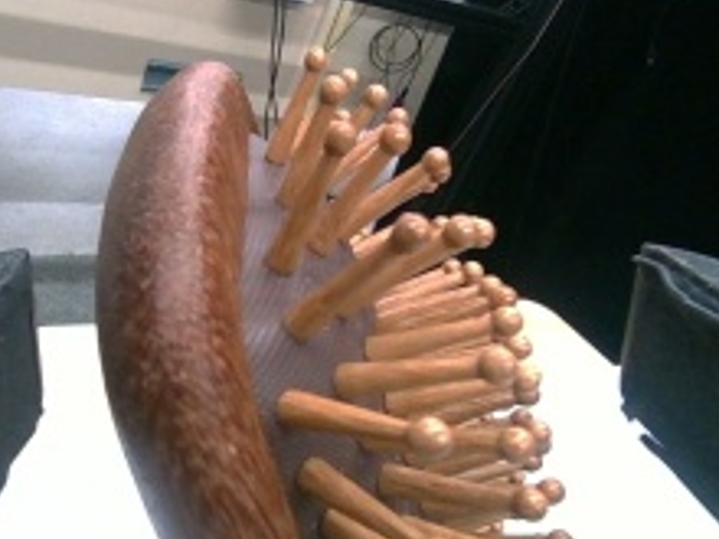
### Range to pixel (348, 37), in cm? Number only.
150.5

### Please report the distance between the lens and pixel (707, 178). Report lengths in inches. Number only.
50.8

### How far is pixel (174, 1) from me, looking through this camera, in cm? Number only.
124.4

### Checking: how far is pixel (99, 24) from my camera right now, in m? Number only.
1.202

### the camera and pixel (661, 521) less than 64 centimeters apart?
yes

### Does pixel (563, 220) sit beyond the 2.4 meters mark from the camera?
no

